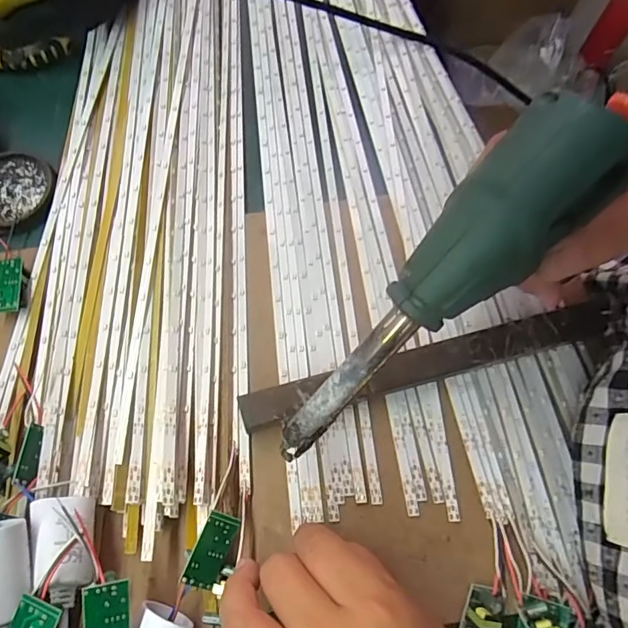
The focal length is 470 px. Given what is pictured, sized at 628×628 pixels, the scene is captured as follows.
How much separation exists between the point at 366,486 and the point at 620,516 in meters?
0.113

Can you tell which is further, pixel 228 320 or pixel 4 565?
pixel 228 320

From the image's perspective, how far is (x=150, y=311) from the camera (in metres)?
0.282

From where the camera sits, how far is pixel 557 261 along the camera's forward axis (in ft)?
0.702

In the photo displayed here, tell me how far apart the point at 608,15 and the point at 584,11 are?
0.043 metres

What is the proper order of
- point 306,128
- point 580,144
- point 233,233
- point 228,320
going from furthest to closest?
point 306,128 → point 233,233 → point 228,320 → point 580,144

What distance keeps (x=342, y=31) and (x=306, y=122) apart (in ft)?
0.308

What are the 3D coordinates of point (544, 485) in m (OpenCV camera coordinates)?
(0.128, 0.099, 0.277)

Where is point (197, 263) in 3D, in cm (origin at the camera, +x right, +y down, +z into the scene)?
(-7.8, -3.2, 30.5)

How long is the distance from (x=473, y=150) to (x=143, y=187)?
230 mm

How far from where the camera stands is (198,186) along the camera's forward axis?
1.083 feet

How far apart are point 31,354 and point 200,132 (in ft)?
0.642

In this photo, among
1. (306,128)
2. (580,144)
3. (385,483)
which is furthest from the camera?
(306,128)

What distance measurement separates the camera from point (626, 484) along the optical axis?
219mm

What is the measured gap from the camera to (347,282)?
1.031ft

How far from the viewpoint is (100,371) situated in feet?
0.868

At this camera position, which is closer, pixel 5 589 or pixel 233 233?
pixel 5 589

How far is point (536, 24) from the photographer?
92.7cm

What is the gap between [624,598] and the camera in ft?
0.679

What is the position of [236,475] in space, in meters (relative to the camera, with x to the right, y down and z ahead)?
(-0.045, 0.093, 0.256)

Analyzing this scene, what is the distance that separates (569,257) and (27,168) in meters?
0.351

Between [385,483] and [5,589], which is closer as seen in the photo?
[5,589]

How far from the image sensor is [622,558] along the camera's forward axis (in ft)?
0.703
